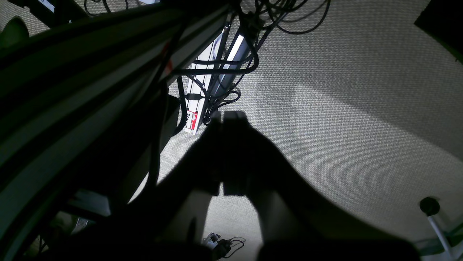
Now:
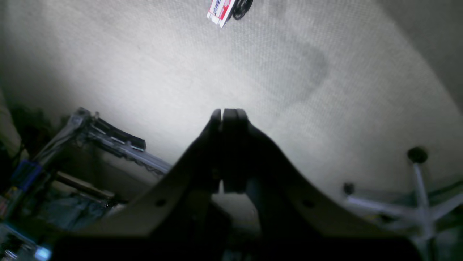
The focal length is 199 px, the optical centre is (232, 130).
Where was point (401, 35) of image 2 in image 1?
[363, 110]
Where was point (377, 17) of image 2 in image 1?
[334, 101]
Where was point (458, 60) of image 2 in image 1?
[430, 119]
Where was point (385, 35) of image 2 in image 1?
[347, 112]
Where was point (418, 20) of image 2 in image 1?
[374, 96]
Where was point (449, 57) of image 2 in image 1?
[420, 118]
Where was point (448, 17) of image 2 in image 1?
[402, 89]
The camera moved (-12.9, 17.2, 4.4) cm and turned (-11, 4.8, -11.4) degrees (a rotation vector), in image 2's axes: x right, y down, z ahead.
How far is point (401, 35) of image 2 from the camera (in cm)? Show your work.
Match in image 1: (363, 110)
Lens distortion: small
Without the rotation = (363, 110) rotated by (11, -4.8, 11.4) degrees = (348, 97)
Parallax in y = 97 - 35 = 62 px
Pixels from centre = 97 - 130 = -33 px
Depth = (focal length * move down - pixels from centre * move ahead) / parallax = (199 * 17.2 - (-33) * 4.4) / 62 = (3422.8 - (-145.2)) / 62 = 3568 / 62 = 57.5 cm
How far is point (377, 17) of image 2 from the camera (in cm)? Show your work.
Match in image 1: (334, 101)
Lens distortion: small
Without the rotation = (334, 101) rotated by (11, -4.8, 11.4) degrees = (325, 82)
Parallax in y = 82 - 17 = 65 px
Pixels from centre = 82 - 130 = -48 px
Depth = (focal length * move down - pixels from centre * move ahead) / parallax = (199 * 17.2 - (-48) * 4.4) / 65 = (3422.8 - (-211.2)) / 65 = 3634 / 65 = 55.9 cm
